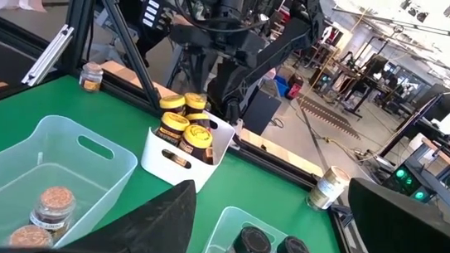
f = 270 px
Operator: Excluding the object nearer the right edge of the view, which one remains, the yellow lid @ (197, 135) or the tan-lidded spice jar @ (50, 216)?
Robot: The tan-lidded spice jar
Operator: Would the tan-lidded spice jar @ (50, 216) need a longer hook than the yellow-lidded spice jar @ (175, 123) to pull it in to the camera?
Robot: No
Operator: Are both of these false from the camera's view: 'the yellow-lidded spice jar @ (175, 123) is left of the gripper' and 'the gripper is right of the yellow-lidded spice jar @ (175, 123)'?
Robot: No
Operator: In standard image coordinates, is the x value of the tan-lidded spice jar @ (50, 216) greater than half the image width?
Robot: No
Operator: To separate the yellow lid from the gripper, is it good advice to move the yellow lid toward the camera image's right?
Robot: No
